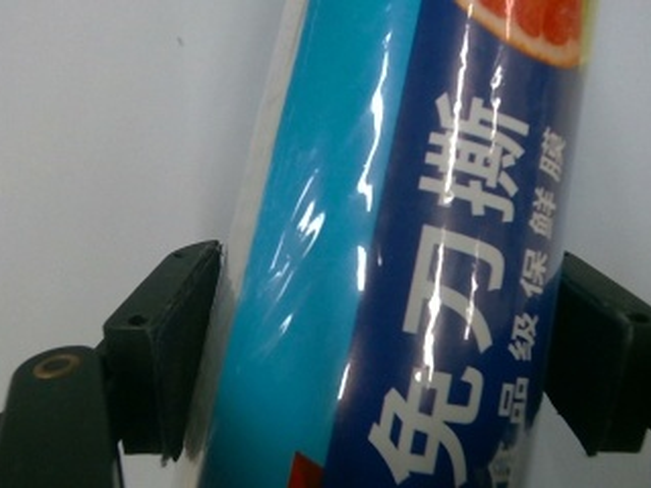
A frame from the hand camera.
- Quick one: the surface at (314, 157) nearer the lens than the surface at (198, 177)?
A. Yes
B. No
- A
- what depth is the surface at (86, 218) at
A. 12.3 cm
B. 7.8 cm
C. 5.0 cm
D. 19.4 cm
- A
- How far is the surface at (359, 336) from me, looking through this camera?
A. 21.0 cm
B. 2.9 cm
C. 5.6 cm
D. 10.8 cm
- C
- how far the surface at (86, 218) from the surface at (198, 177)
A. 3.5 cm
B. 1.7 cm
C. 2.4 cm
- A
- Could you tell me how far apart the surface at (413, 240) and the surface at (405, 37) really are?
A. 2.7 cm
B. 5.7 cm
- A
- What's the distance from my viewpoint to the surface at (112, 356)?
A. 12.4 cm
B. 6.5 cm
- B
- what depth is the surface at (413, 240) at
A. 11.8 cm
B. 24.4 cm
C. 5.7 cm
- C
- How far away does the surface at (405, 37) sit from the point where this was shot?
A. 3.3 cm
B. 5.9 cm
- B
